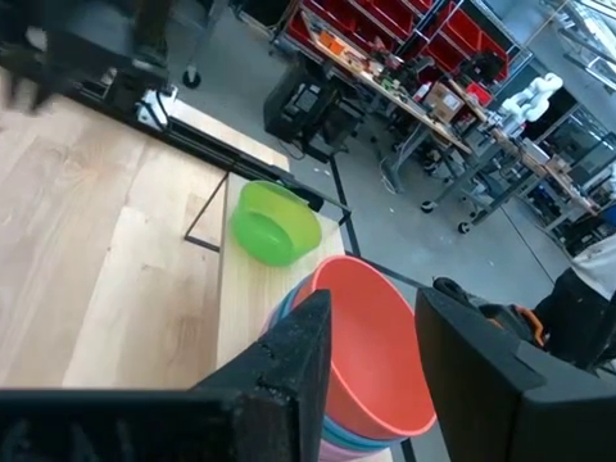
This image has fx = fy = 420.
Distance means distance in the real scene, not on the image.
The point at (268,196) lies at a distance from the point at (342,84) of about 279 cm.
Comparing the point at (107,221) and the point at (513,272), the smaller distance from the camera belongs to the point at (107,221).
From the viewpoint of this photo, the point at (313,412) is 8 cm away.
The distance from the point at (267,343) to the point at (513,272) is 472 cm.
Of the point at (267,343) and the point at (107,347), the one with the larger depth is the point at (107,347).
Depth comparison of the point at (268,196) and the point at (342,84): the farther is the point at (342,84).
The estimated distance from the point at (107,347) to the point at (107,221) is 20 cm.
